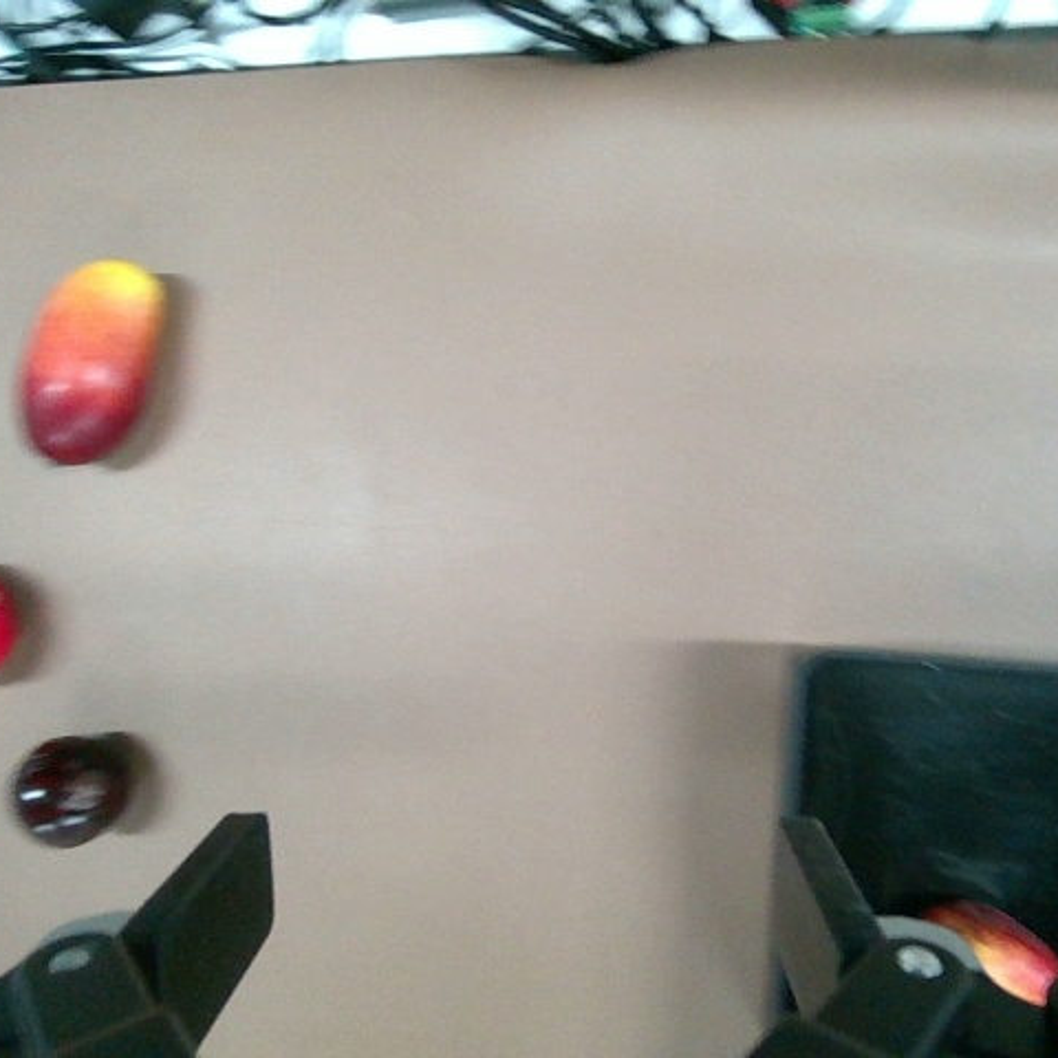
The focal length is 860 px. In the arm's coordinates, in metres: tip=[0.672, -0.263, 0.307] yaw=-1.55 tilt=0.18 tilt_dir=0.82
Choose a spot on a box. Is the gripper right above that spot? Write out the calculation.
Box: at (900, 750)
Where the gripper would land: (634, 672)
Gap right in the image: about 0.140 m
Gap up in the image: about -0.041 m
Image right, in the arm's axes = (cos(yaw), sin(yaw)) = (cos(-1.55), sin(-1.55)) = (0.021, -1.000)
Image up, in the arm's axes = (-sin(yaw), cos(yaw)) = (1.000, 0.021)
Move = gap right * image right + gap up * image up = 0.140 * (0.021, -1.000) + (-0.041) * (1.000, 0.021) = (-0.038, -0.141) m
New position = tip + move = (0.672, -0.263) + (-0.038, -0.141) = (0.634, -0.404) m
Length of the move = sqrt((-0.038)^2 + (-0.141)^2) = 0.146 m
Lined up (within 0.02 m)? 0.146 >= 0.02, so no
